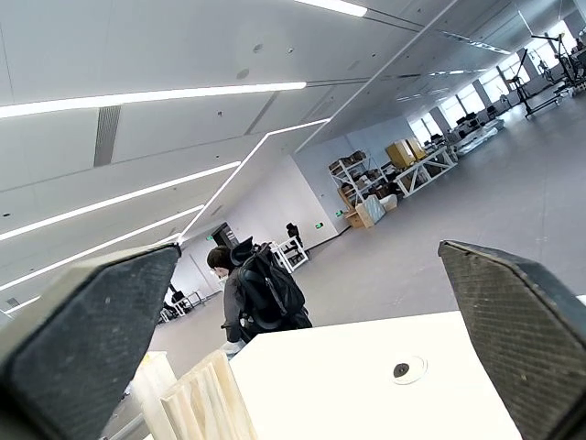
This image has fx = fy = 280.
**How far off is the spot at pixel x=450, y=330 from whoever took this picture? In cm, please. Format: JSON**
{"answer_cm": 44.3}

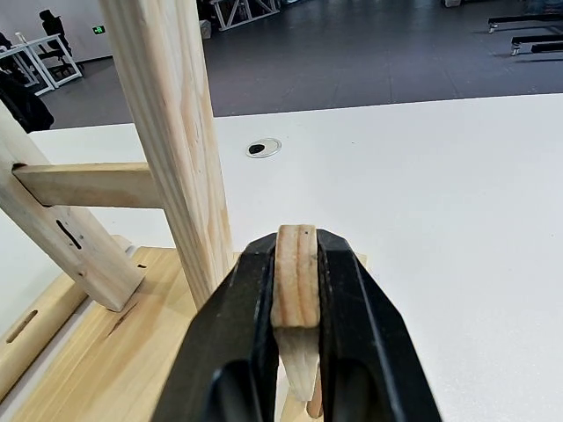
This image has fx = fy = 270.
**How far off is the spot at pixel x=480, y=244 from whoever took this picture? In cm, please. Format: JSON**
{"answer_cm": 25.1}

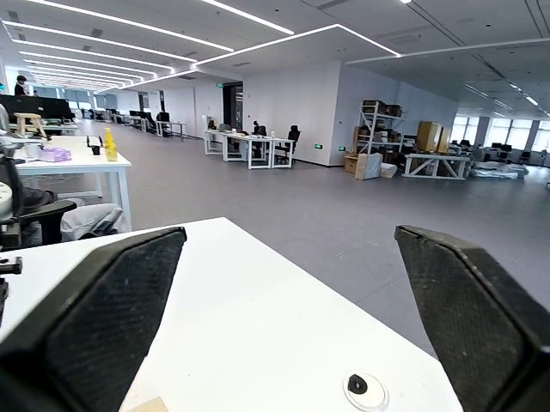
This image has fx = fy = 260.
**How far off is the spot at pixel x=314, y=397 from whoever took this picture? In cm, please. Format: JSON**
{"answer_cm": 32.0}

